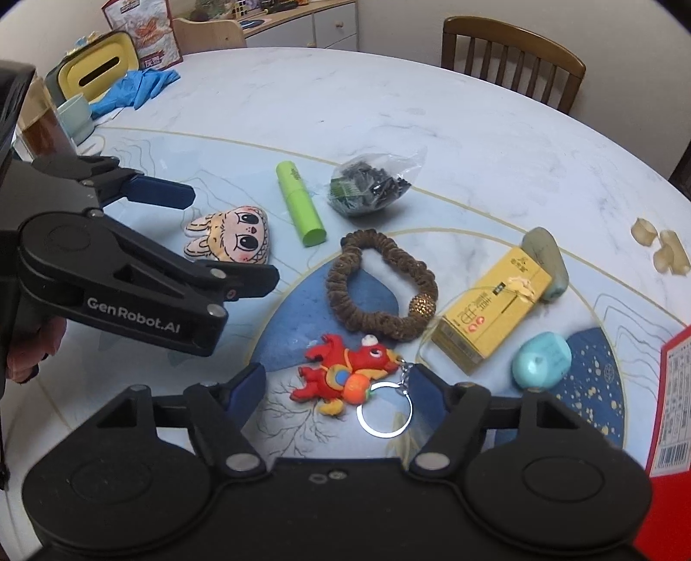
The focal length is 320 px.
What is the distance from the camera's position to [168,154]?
29.4 centimetres

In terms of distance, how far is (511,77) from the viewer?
74.1 centimetres

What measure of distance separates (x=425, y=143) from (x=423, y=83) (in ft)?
0.522

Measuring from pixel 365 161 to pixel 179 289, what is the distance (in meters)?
0.150

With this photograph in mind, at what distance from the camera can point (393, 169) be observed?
7.59 inches

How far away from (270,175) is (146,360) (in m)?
0.176

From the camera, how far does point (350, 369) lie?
159 mm

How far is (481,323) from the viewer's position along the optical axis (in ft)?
0.479

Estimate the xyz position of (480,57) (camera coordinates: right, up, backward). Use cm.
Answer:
(44.5, 74.4, -73.0)

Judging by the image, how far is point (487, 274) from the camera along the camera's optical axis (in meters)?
0.159

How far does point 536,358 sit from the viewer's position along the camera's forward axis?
14.5cm

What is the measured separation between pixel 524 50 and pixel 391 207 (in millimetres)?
928

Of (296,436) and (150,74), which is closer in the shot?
(296,436)

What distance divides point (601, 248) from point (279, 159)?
0.968 feet

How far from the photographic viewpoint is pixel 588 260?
0.653ft

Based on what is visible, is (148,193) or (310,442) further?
(148,193)

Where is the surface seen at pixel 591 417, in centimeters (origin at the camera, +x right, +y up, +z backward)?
(15.5, -7.6, -14.2)

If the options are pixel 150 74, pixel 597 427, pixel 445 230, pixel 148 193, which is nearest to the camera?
pixel 597 427

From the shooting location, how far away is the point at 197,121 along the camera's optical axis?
0.327m

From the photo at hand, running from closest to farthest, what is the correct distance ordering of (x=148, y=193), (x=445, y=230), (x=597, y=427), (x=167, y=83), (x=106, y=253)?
(x=106, y=253)
(x=597, y=427)
(x=148, y=193)
(x=445, y=230)
(x=167, y=83)

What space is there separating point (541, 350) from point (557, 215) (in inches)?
5.76

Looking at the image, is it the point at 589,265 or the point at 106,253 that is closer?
the point at 106,253

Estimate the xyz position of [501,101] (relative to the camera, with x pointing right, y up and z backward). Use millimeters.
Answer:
(213, 253, -327)
